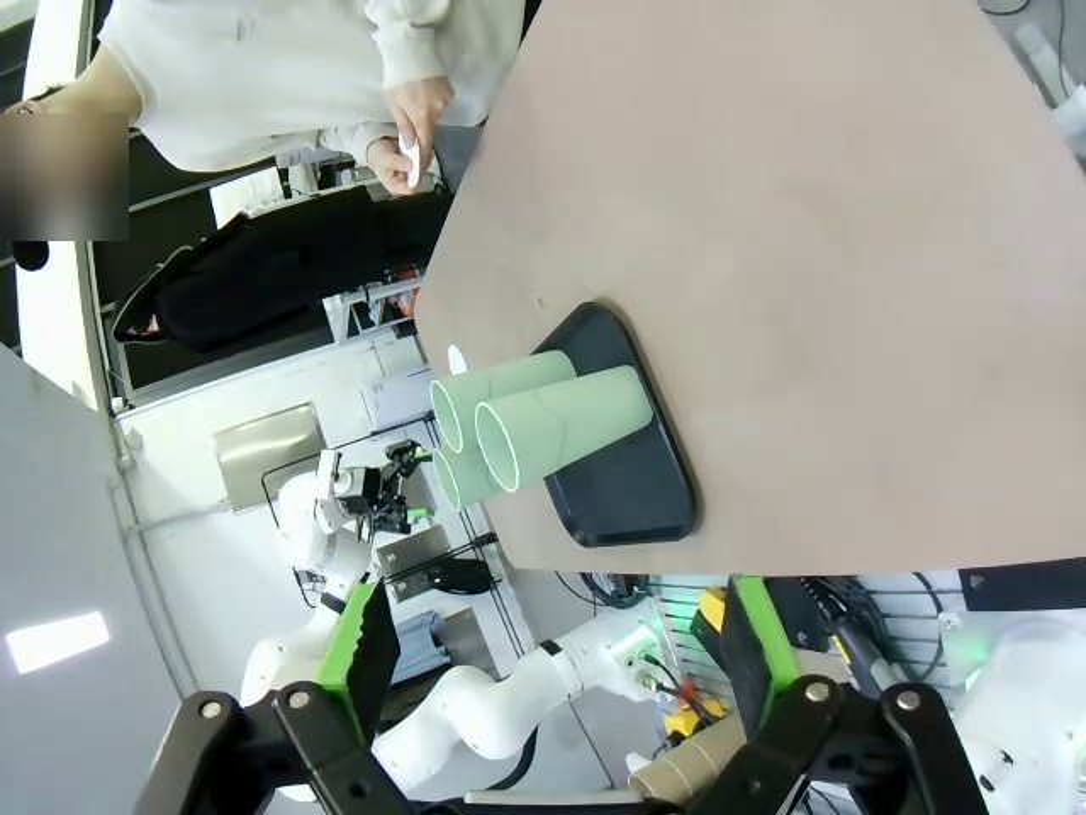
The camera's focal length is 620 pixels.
Side to side, the width of the pale green cup at pixel (537, 432) is about 7 centimetres.
Of the pale green cup at pixel (537, 432) and the black tray at pixel (628, 493), the one in front from the camera's view is the pale green cup.
Straight-line distance, the black tray at pixel (628, 493) to the pale green cup at pixel (537, 432): 21 centimetres.
